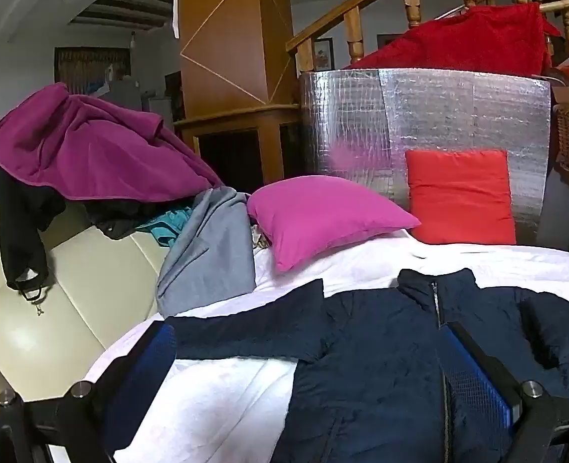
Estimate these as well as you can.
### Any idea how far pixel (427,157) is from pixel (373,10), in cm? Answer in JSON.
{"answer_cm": 355.1}

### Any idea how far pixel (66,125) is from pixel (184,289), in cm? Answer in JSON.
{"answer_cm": 51.4}

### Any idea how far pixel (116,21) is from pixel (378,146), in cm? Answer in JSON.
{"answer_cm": 434.9}

